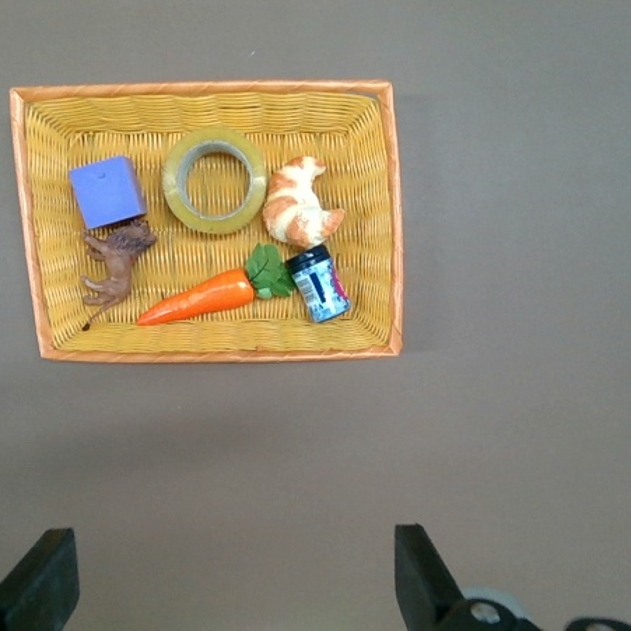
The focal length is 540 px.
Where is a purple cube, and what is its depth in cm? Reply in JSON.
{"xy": [107, 185], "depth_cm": 56.1}
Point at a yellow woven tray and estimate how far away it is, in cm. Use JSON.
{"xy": [340, 122], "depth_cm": 59.1}
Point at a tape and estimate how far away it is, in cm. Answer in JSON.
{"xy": [206, 140], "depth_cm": 56.7}
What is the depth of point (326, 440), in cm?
66.0
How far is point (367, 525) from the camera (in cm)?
67.4
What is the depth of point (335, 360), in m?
0.648
